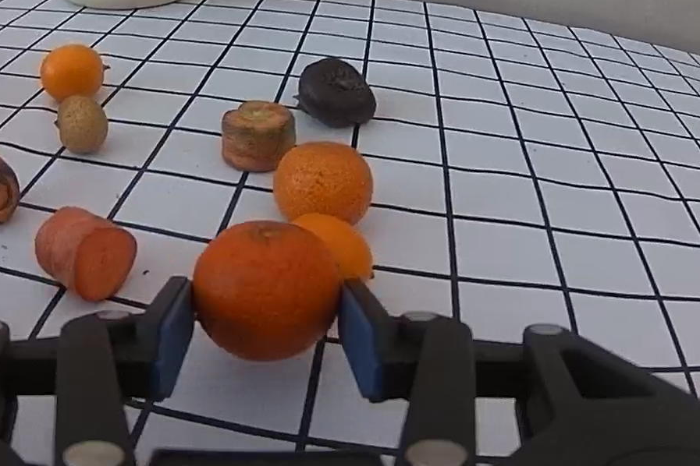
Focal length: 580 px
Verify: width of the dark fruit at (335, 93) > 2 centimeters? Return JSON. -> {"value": true}
